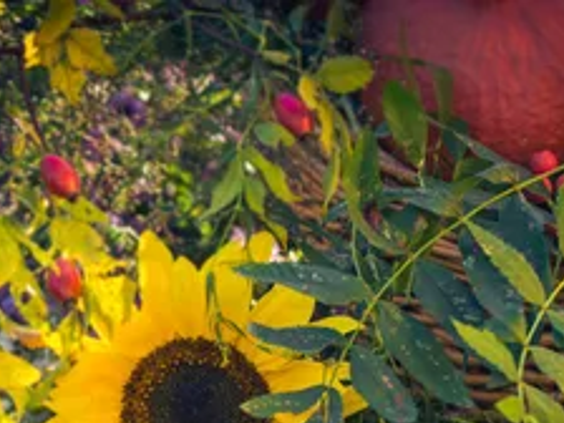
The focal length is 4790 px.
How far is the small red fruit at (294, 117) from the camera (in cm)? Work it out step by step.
Edge pixels: (276, 94), (310, 134)
True size ≈ 2.4 cm
Apparent size = √((310 − 276)² + (134 − 94)²) = 52 px
Distance = focal length × true size / apparent size = 4790 × 2.4 / 52 = 221.1 cm
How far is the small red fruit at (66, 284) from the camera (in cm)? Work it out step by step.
Edge pixels: (64, 258), (64, 305)
True size ≈ 2.1 cm
Apparent size = 305 − 258 = 47 px
Distance = focal length × true size / apparent size = 4790 × 2.1 / 47 = 214.0 cm
